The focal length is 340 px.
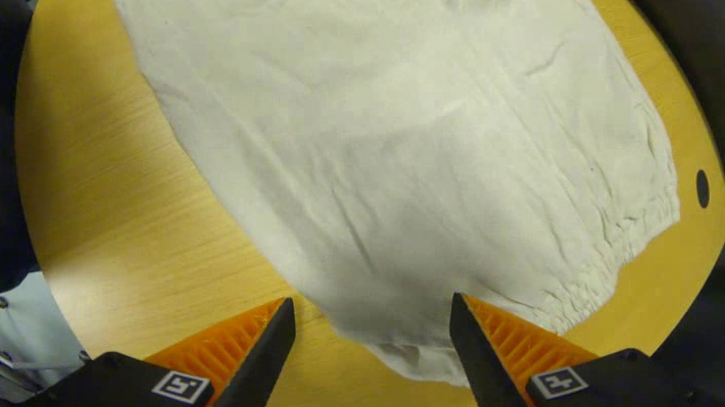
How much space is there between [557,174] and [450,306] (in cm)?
12.4

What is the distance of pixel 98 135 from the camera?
15.1cm

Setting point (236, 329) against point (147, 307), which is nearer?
point (236, 329)

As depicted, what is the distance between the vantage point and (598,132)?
21.8cm

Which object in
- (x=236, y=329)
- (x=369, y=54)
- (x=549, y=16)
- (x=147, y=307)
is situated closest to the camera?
(x=236, y=329)

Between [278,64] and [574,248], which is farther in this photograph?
[574,248]

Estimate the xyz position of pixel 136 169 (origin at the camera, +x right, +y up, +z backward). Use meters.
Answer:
(-0.131, 0.018, -0.156)

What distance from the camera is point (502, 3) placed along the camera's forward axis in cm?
21.2

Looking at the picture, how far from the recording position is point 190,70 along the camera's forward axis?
162 mm

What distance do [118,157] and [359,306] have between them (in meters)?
0.17

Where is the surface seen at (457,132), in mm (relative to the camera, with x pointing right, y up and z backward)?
(58, 48, -189)

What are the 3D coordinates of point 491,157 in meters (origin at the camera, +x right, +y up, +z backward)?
(0.080, 0.031, -0.191)

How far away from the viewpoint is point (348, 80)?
179 millimetres

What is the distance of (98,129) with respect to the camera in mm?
152

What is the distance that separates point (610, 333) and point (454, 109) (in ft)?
0.84

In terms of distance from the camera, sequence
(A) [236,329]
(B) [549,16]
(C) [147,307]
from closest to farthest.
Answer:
(A) [236,329], (C) [147,307], (B) [549,16]

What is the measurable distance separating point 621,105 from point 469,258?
0.24m

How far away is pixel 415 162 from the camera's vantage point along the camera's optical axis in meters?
0.18

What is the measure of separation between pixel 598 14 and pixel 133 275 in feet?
1.63

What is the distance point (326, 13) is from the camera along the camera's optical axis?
18.0 centimetres

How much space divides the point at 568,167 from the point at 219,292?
0.24m

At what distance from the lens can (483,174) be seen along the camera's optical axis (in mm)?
188
